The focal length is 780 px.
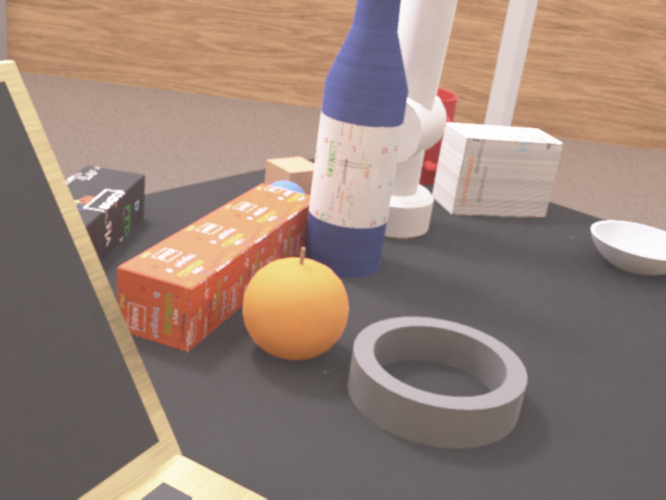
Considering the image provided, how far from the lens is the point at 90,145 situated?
282.9 cm

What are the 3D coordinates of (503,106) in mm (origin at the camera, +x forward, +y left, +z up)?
(2864, -628, 526)

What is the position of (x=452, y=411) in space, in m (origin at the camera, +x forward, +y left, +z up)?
(0.395, -0.060, -0.081)

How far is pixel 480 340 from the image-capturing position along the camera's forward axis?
0.466 m

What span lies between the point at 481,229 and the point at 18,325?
488mm

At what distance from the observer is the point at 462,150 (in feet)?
2.375

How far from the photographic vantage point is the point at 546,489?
1.255ft

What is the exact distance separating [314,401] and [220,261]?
0.357ft

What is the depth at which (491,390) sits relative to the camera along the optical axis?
46.0cm

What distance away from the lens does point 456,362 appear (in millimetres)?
479

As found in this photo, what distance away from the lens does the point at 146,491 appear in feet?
1.082

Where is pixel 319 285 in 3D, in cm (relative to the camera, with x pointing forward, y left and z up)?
(44.1, 0.7, -2.0)

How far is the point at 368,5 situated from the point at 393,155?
0.104 meters

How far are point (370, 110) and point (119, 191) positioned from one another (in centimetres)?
19.6

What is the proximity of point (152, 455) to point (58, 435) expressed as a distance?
47 mm

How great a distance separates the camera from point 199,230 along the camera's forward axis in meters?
0.520

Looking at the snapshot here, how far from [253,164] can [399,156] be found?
89.62 inches

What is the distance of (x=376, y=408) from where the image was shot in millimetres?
413
